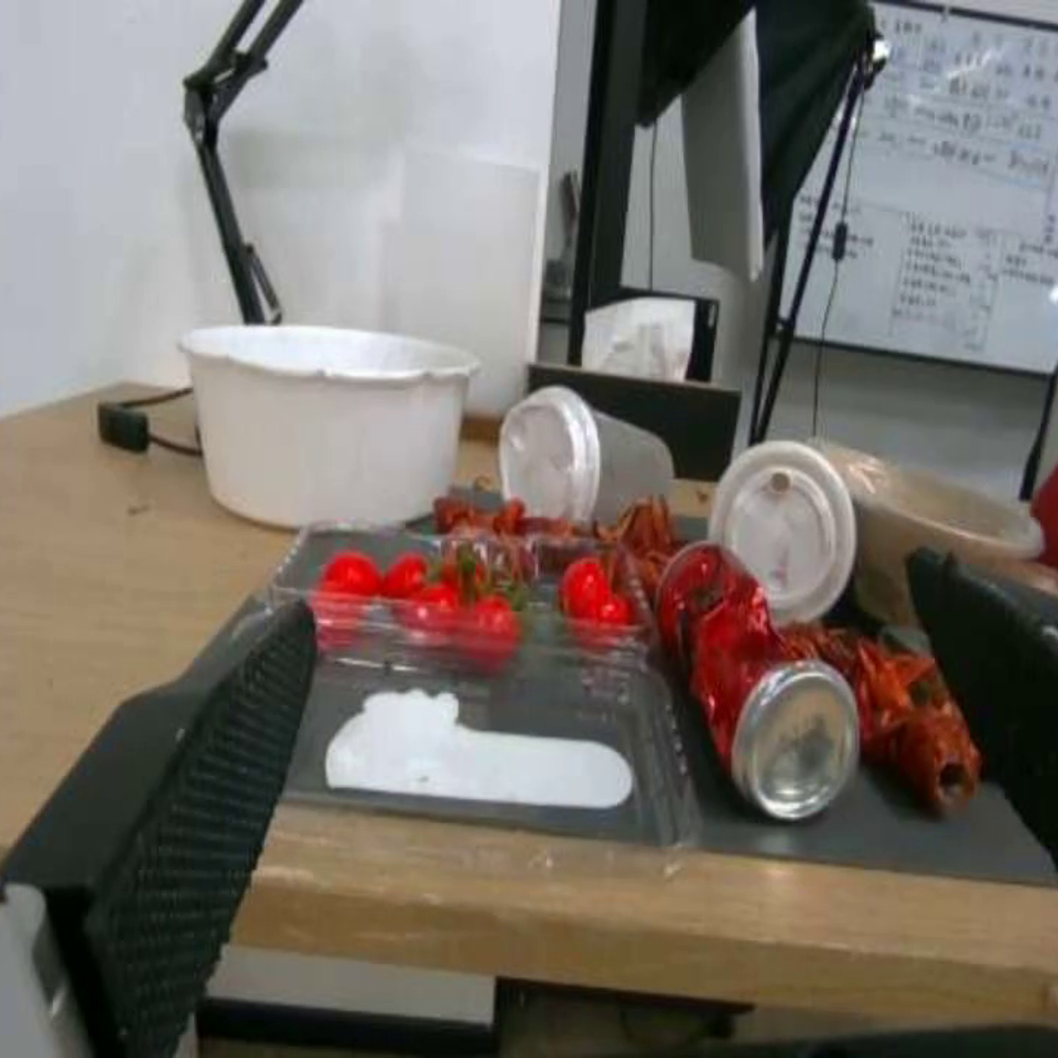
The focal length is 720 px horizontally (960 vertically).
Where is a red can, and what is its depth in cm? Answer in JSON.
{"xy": [761, 682], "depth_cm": 27.1}
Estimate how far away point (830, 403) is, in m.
2.914
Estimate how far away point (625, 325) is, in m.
0.775
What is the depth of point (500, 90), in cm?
76.8
